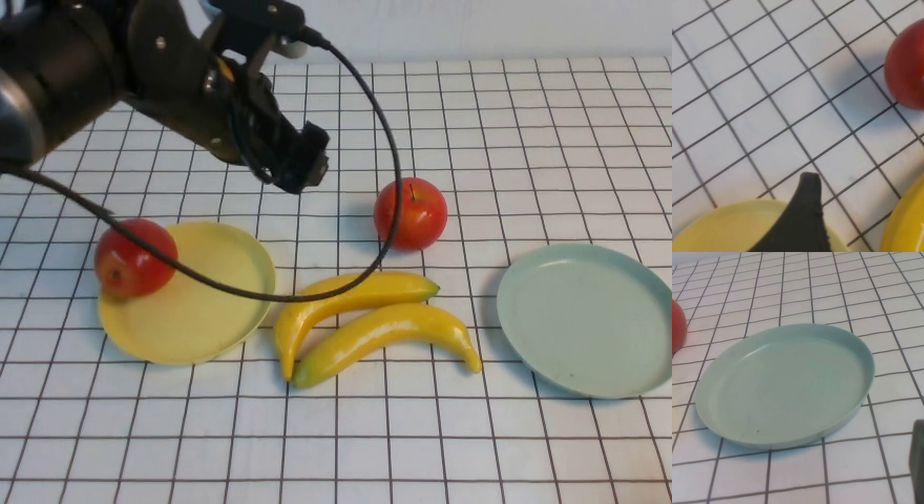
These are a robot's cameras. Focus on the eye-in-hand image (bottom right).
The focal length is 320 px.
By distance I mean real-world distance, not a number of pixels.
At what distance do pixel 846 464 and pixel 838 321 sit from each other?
241 millimetres

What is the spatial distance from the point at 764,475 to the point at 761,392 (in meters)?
0.11

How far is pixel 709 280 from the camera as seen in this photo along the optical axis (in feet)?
2.21

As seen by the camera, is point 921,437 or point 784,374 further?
point 784,374

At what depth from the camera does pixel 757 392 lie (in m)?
0.37

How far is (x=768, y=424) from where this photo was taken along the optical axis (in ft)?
1.09

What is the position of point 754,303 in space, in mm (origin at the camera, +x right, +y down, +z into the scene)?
(-72, -125, 552)

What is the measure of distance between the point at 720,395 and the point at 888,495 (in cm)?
21.9

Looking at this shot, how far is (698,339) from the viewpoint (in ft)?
1.62

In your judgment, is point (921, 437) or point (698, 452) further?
point (698, 452)

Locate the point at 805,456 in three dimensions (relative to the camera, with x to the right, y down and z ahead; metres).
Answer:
(0.007, 0.073, 0.297)

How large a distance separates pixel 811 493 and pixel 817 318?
0.28 m

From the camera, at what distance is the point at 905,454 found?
0.28 metres

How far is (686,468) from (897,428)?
0.670 ft

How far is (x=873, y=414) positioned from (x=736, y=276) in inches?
18.13

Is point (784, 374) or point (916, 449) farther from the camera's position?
point (784, 374)

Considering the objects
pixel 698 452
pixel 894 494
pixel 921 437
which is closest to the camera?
pixel 921 437

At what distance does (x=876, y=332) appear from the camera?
428mm

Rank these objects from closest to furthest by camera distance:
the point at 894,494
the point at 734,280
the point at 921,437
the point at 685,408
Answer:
the point at 921,437, the point at 894,494, the point at 685,408, the point at 734,280

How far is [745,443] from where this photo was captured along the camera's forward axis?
30.1 cm

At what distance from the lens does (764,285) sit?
60.2 centimetres

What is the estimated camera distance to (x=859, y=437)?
0.30 metres

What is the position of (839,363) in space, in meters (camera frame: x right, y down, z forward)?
(0.049, -0.018, 0.383)
